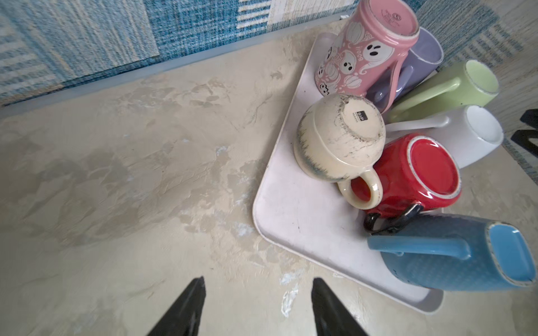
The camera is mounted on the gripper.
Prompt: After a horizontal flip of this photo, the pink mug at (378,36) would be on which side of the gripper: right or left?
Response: left

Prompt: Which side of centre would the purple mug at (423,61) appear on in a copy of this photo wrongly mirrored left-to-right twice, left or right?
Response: right

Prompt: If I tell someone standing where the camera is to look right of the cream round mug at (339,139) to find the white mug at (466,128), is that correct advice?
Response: yes

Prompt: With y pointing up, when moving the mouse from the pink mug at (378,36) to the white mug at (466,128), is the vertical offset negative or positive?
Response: negative

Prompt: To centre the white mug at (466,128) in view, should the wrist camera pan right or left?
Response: right

